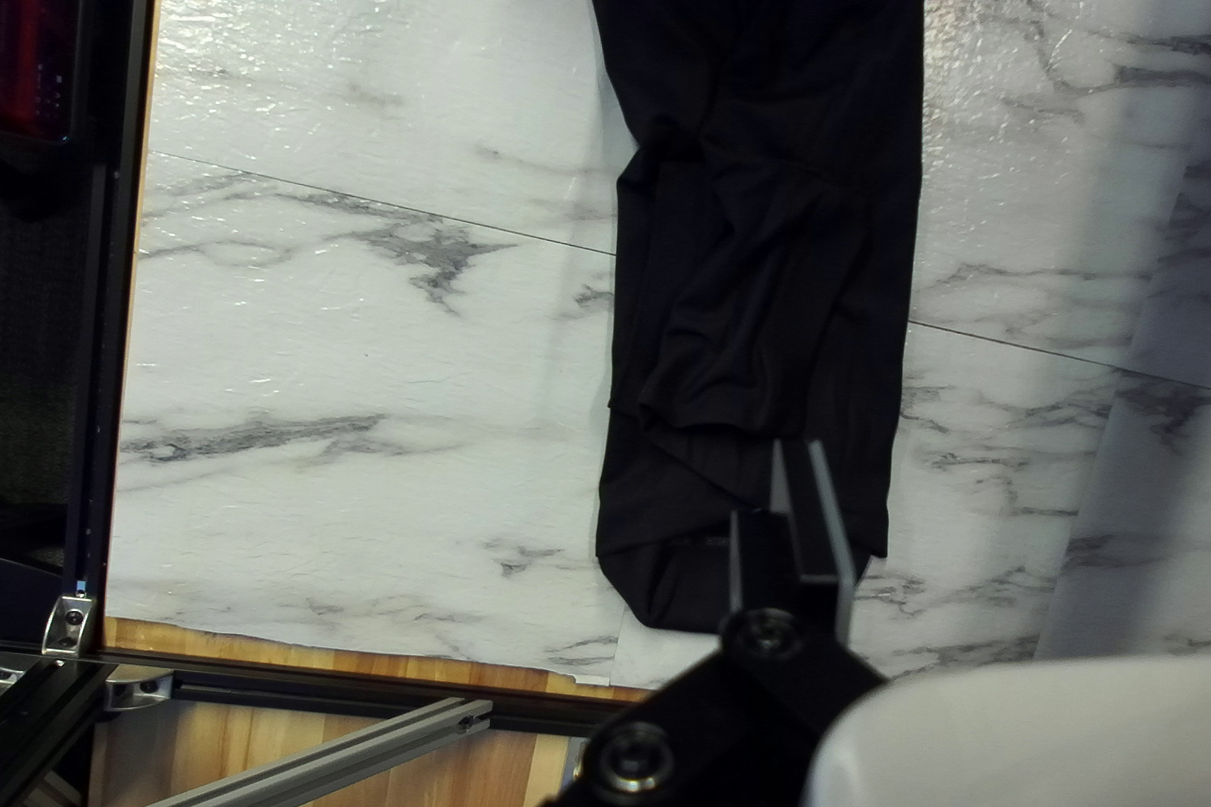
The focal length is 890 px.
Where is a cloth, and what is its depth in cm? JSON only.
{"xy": [769, 85], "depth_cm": 48.6}
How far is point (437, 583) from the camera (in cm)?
56.0
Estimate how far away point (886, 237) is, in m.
0.55
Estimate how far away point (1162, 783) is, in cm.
6.9
